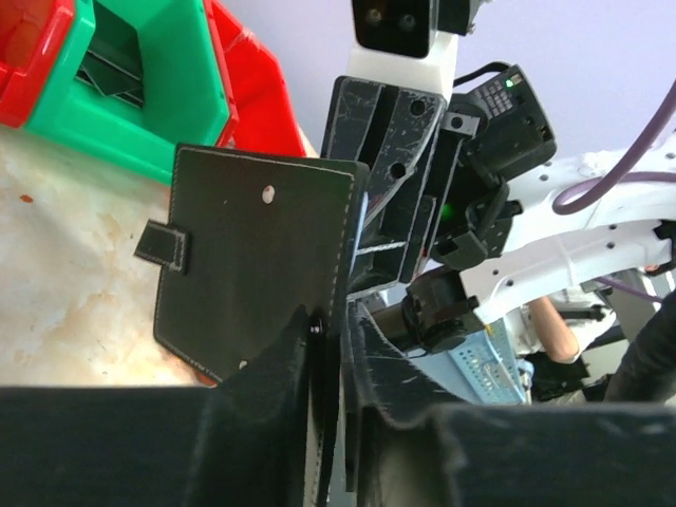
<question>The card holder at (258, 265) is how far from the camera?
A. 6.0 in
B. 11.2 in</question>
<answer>A. 6.0 in</answer>
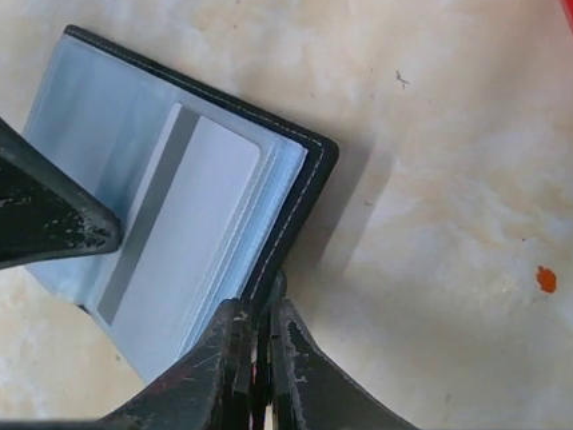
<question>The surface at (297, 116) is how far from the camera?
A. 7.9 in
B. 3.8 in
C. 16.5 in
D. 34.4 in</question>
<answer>A. 7.9 in</answer>
